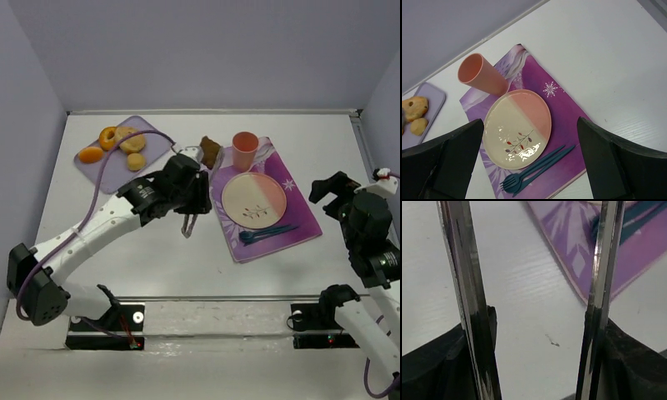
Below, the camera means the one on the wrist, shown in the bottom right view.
Q1. Which object lies further away from the lens, point <634, 397> or point <624, 238>?
1. point <624, 238>
2. point <634, 397>
A1. 1

Q2. Kindly provide the distance between point <416, 359> and point <634, 397>.
1. 4.7 inches
2. 2.2 inches
A2. 2

Q3. Can you tell how far point <432, 386> is from the camera?
1. 5.3 inches
2. 2.9 inches
A3. 2

Q4. Verify: point <550, 324> has smaller depth from the camera than point <422, 274>.
1. Yes
2. No
A4. 2

Q5. depth from camera for point <622, 311>
1. 14.9 inches
2. 7.9 inches
A5. 1

Q6. Point <416, 359> — depth?
1. 0.7 inches
2. 1.1 inches
3. 3.5 inches
4. 2.0 inches
A6. 3

